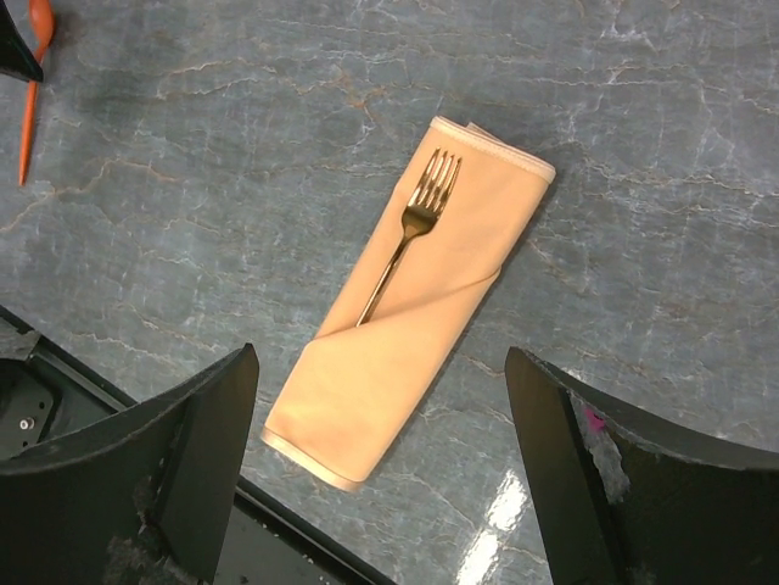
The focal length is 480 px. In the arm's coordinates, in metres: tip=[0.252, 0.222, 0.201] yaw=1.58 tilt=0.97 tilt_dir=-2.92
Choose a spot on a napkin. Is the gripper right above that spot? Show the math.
Napkin: at (358, 380)
Where the gripper would land: (462, 343)
Gap right in the image ~ -0.067 m
Gap up in the image ~ -0.024 m
Image right, in the arm's axes = (cos(yaw), sin(yaw)) = (cos(1.58), sin(1.58)) = (-0.009, 1.000)
Image up, in the arm's axes = (-sin(yaw), cos(yaw)) = (-1.000, -0.009)
Move = gap right * image right + gap up * image up = -0.067 * (-0.009, 1.000) + (-0.024) * (-1.000, -0.009) = (0.025, -0.067) m
Target = tip + move = (0.252, 0.222) + (0.025, -0.067) = (0.277, 0.155) m
Distance to move = sqrt(0.025**2 + (-0.067)**2) = 0.072 m
Lined up (within 0.02 m)? 0.072 >= 0.02, so no
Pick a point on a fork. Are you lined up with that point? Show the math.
Fork: at (426, 206)
Where the gripper would land: (462, 343)
Gap right in the image ~ -0.020 m
Gap up in the image ~ 0.093 m
Image right, in the arm's axes = (cos(yaw), sin(yaw)) = (cos(1.58), sin(1.58)) = (-0.009, 1.000)
Image up, in the arm's axes = (-sin(yaw), cos(yaw)) = (-1.000, -0.009)
Move = gap right * image right + gap up * image up = -0.020 * (-0.009, 1.000) + 0.093 * (-1.000, -0.009) = (-0.093, -0.021) m
Target = tip + move = (0.252, 0.222) + (-0.093, -0.021) = (0.159, 0.201) m
Distance to move = sqrt((-0.093)**2 + (-0.021)**2) = 0.095 m
Lined up (within 0.02 m)? 0.095 >= 0.02, so no
